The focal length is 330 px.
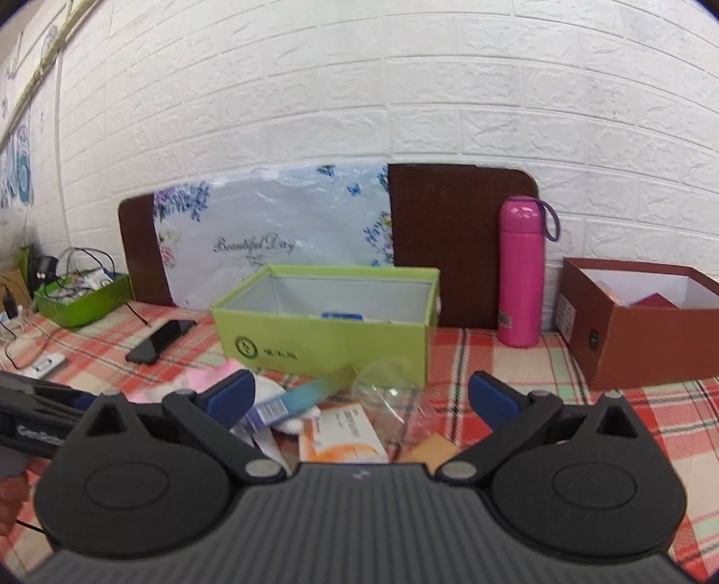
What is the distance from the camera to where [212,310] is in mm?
408

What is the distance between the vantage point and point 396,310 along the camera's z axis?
1.650ft

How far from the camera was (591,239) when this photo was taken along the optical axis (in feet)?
1.373

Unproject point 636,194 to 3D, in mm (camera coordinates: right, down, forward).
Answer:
(427, -148, 368)

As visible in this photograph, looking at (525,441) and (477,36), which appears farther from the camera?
(477,36)

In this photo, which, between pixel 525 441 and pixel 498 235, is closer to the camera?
pixel 525 441

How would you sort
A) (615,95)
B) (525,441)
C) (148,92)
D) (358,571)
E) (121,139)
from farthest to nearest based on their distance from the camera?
1. (121,139)
2. (148,92)
3. (615,95)
4. (525,441)
5. (358,571)

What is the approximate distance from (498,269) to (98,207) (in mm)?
949

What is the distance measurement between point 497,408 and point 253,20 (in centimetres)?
64.5

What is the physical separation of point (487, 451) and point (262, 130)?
1.843 feet

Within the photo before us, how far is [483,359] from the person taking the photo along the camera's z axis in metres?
0.403

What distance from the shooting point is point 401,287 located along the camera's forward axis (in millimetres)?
486

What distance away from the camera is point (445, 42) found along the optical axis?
0.374 metres

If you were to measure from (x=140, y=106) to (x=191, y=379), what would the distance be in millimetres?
618

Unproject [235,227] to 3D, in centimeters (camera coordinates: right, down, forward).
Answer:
(-21.7, -11.0, 54.7)

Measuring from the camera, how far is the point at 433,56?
38.7 centimetres

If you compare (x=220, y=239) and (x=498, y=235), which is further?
(x=220, y=239)

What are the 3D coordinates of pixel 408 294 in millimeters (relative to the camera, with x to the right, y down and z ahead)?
(70, 5, 487)

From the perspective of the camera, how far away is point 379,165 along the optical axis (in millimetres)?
453

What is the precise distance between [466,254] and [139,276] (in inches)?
28.14

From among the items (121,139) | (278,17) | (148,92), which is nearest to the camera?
(278,17)

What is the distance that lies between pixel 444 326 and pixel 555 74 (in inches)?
16.85

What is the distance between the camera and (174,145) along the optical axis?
54.8 centimetres
